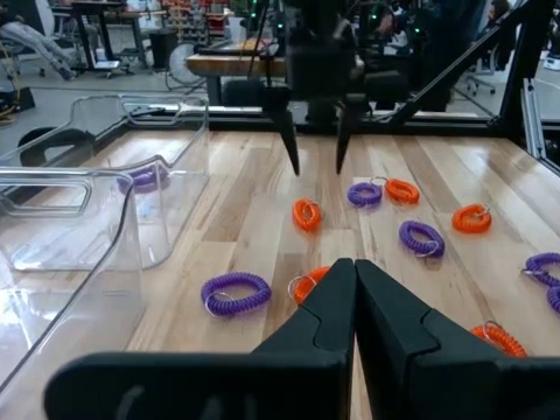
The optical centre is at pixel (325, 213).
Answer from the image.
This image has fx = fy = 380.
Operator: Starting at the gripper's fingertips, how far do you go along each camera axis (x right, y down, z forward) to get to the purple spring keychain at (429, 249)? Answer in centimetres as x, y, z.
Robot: (9.3, 1.5, 26.4)
